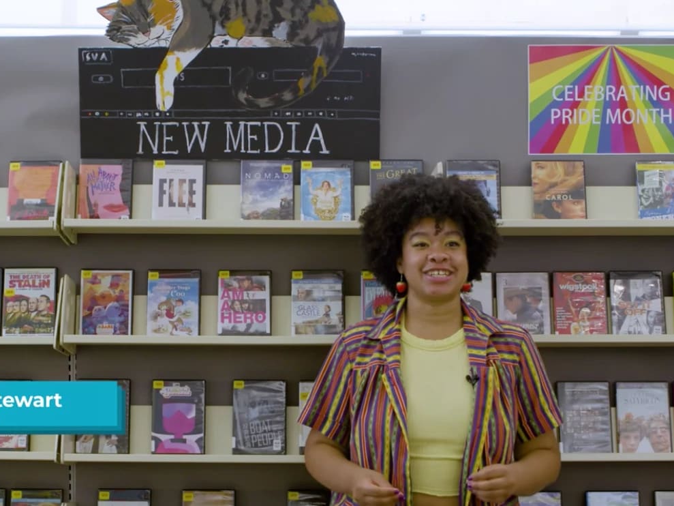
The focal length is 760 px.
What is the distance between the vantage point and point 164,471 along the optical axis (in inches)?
122

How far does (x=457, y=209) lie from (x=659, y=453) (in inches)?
53.6

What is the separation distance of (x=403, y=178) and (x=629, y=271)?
1222 millimetres

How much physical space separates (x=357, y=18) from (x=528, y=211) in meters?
1.14

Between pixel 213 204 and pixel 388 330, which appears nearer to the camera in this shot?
pixel 388 330

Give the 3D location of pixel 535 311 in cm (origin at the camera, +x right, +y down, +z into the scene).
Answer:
(80, 24, 310)

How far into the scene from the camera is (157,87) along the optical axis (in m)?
3.21

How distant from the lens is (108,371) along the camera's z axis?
3.12 meters

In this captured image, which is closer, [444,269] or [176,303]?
[444,269]

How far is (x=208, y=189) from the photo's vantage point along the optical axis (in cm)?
318

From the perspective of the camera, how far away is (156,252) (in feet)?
10.5

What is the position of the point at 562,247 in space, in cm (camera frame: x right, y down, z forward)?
(95, -2, 321)

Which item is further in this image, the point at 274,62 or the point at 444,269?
the point at 274,62

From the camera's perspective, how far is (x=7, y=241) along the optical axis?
3194 mm

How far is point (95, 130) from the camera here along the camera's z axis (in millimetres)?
3197

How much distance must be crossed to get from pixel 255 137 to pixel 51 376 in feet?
4.32

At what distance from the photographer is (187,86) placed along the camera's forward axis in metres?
3.22

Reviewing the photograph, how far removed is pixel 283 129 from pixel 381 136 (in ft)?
1.37

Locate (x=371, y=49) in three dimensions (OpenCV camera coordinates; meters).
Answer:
(0.14, -0.86, 3.21)

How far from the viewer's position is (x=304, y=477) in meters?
3.08

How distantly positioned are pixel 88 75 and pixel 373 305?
5.08 feet
